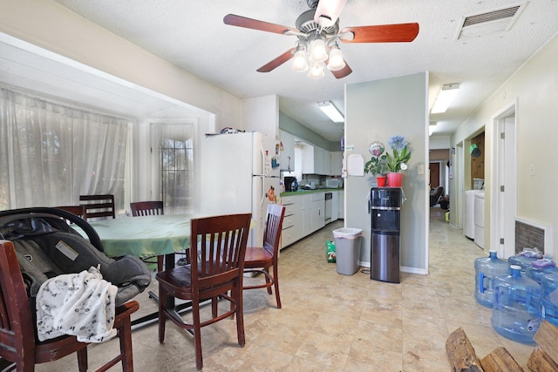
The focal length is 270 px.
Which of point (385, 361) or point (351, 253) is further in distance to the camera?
point (351, 253)

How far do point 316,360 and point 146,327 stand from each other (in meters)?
1.30

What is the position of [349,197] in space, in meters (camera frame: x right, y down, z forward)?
(0.93, 0.15, 3.52)

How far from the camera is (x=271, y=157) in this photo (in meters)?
3.54

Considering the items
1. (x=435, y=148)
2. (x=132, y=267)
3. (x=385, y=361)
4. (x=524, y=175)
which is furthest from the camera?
(x=435, y=148)

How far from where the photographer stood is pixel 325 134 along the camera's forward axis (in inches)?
278

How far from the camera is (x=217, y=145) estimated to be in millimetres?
3332

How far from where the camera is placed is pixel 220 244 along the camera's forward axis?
1.62 meters

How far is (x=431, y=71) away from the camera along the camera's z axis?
3.11 meters

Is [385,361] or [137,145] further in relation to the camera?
[137,145]

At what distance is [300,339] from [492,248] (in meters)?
3.44

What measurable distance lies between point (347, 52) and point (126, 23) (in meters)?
1.97

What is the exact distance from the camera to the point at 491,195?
145 inches

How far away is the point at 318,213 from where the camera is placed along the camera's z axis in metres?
5.76

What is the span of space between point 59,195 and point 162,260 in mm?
1452

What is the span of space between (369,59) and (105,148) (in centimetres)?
342

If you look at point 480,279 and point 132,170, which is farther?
point 132,170

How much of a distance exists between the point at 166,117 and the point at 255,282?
2.64m

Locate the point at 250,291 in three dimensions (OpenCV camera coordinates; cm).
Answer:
(-29, 108, 273)

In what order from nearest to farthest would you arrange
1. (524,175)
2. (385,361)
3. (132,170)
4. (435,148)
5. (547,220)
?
(385,361), (547,220), (524,175), (132,170), (435,148)

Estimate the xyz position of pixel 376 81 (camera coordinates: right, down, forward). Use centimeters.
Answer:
(122, -131, 333)

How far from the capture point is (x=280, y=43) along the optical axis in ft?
8.16

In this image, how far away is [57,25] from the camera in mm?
1943
